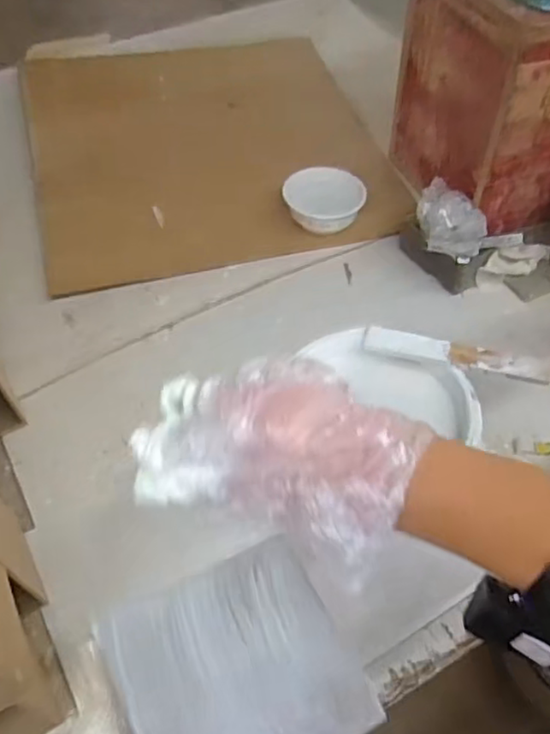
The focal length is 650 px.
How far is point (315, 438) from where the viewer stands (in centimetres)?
33.0

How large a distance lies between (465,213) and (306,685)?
69.5 cm

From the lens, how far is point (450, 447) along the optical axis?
335 mm

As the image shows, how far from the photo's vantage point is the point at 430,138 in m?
0.923

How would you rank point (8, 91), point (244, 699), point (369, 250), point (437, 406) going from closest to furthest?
point (244, 699), point (437, 406), point (369, 250), point (8, 91)

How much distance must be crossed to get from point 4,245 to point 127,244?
15.6cm

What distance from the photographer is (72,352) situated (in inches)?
33.13

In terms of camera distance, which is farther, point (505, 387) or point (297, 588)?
point (505, 387)

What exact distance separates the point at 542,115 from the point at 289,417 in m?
0.645

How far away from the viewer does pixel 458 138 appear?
0.864 meters

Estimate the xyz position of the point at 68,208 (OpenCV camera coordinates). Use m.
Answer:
(-0.289, -0.224, 0.995)

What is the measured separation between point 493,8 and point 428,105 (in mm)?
175

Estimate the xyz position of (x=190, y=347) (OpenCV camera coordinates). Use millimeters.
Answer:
(-101, -22, 832)

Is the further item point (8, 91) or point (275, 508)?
point (8, 91)

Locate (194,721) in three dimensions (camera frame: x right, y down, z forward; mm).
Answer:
(-37, 168, 303)

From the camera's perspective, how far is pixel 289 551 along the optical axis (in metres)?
0.354

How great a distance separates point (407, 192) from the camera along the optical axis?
0.987 meters

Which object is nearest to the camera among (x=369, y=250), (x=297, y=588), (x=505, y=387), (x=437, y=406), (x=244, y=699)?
(x=244, y=699)

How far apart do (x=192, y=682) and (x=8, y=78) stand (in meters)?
1.242

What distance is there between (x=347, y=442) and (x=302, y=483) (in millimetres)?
33

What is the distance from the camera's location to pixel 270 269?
2.971 feet

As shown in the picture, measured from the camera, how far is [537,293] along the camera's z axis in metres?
0.878

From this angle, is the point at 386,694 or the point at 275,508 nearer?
the point at 275,508
